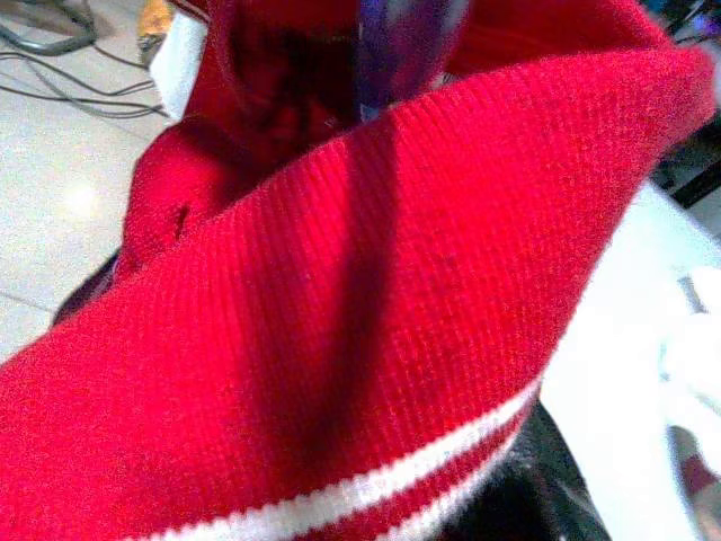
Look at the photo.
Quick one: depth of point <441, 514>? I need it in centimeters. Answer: 5.3
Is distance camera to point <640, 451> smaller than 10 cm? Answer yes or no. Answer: no
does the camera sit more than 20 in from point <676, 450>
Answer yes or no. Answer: no
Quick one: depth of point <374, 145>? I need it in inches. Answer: 2.0
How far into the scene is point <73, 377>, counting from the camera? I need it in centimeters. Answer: 5.2
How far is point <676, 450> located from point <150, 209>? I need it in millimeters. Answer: 373
